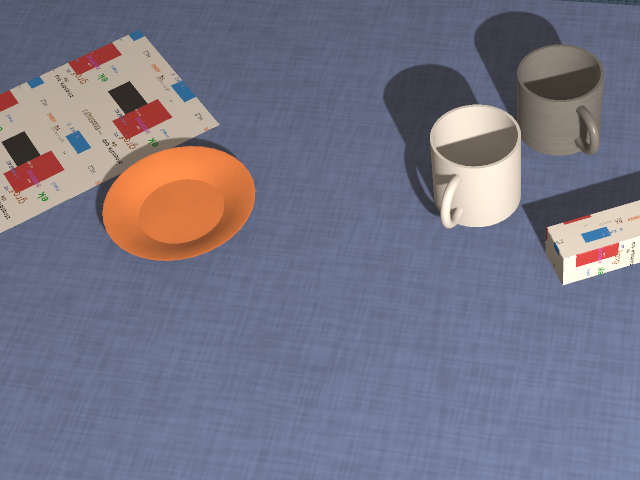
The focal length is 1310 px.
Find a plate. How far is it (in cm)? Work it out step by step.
Location: (178, 203)
Edge pixels: (106, 227), (252, 179)
Size in the image = √((252 − 106)² + (227 − 179)²) = 154 px
Actual size ≈ 16.2 cm
Distance = focal length × actual size ÷ size in the image = 1310 × 16.2 ÷ 154 = 137.8 cm
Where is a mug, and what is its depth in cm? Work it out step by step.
Location: (560, 117)
Edge pixels: (560, 44), (560, 155)
Size in the image = 155 − 44 = 111 px
Actual size ≈ 11.8 cm
Distance = focal length × actual size ÷ size in the image = 1310 × 11.8 ÷ 111 = 139.3 cm
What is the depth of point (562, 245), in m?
1.26
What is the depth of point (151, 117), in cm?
150.3
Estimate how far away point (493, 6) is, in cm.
156.2
